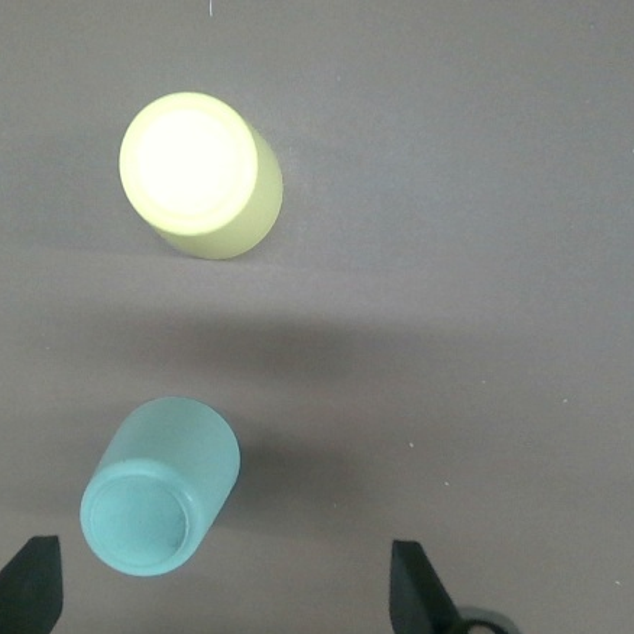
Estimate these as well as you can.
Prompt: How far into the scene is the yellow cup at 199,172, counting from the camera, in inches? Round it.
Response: Its depth is about 9 inches.

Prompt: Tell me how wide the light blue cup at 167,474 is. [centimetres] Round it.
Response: Just about 6 centimetres.

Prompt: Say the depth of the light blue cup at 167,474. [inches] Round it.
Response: It's roughly 10 inches from the lens.

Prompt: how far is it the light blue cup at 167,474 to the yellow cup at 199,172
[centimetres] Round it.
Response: Approximately 13 centimetres.

